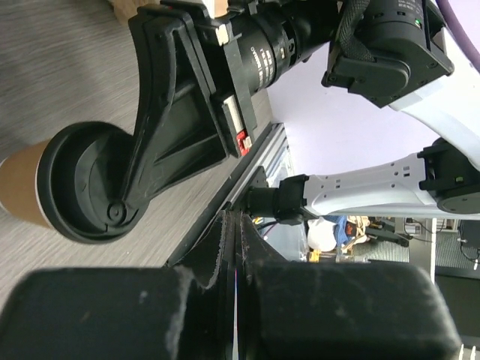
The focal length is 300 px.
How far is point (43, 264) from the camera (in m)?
0.263
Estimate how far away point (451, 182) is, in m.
0.359
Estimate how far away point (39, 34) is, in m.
0.262
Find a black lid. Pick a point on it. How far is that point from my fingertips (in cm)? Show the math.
Where the fingertips would meet: pixel (234, 217), depth ≈ 14.9 cm
Black lid: pixel (84, 161), depth ≈ 18.6 cm
Forward = object depth - fingertip depth = 18.6 - 14.9 = 3.7 cm
Right of the fingertips ≈ -9.6 cm
Down from the fingertips ≈ -3.1 cm
Straight-line distance = √(forward² + right² + down²) = √(3.7² + (-9.6)² + (-3.1)²) = 10.7 cm
